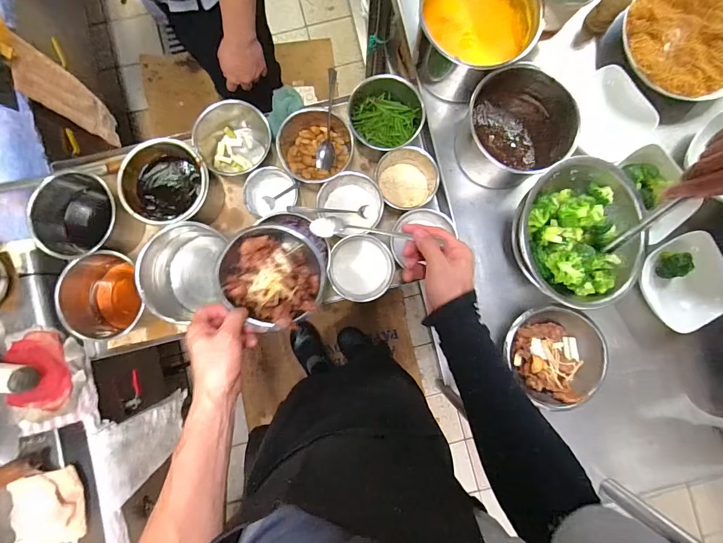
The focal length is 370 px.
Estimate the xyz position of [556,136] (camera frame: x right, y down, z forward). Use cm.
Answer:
(32.6, -22.6, 61.3)

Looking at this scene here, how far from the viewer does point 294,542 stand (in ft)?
1.007

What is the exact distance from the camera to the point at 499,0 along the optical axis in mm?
624

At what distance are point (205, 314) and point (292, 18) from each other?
59.02 inches

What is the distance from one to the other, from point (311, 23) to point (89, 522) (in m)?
1.754

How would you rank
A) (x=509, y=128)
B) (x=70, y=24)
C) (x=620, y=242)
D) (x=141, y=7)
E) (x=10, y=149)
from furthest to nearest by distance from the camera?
(x=141, y=7) > (x=70, y=24) > (x=10, y=149) > (x=509, y=128) > (x=620, y=242)

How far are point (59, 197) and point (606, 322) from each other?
1.028 metres

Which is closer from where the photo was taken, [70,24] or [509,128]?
[509,128]

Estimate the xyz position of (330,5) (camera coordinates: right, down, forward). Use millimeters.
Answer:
(-130, -1109, 1534)

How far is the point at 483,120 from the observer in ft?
2.067

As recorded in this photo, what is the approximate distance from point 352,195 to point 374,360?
915mm

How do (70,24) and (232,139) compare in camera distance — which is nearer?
(232,139)

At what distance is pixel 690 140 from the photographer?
666 mm

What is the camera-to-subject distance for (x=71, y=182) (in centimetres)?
67.5

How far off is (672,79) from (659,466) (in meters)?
0.676

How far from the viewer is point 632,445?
0.656 metres

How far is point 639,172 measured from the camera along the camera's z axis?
2.127ft

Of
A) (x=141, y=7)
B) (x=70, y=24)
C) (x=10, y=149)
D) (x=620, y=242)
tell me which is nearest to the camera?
(x=620, y=242)

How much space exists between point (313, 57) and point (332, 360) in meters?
1.249

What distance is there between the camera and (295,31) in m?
1.535

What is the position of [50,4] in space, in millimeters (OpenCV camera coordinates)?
(-889, -764, 1052)

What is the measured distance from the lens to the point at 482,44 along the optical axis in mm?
630

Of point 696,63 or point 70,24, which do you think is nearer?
point 696,63
